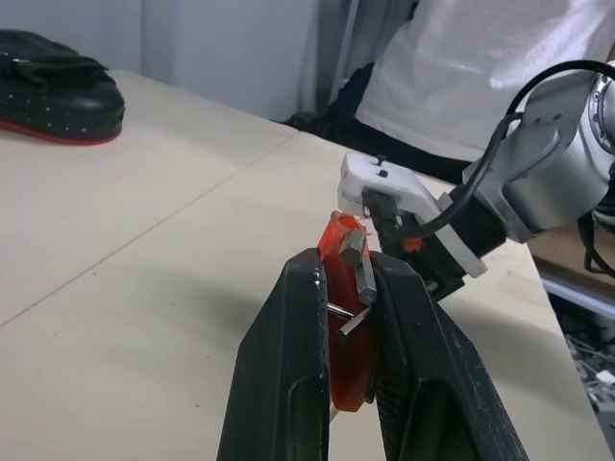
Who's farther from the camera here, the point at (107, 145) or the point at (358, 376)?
The point at (107, 145)
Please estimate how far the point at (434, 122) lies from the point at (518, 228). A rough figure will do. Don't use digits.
Sixty centimetres
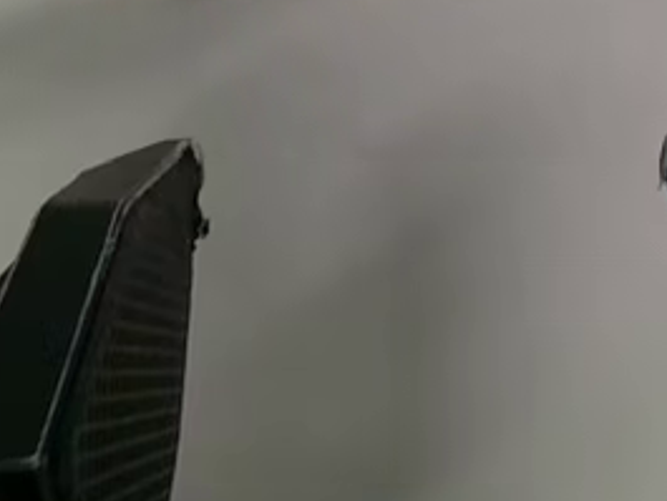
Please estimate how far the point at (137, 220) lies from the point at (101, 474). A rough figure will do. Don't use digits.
Two centimetres
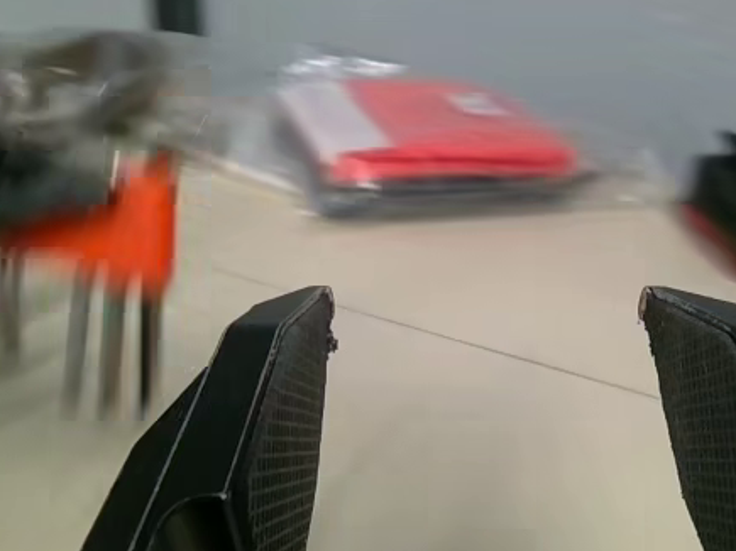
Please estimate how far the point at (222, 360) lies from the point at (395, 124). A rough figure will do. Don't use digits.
Forty-eight centimetres
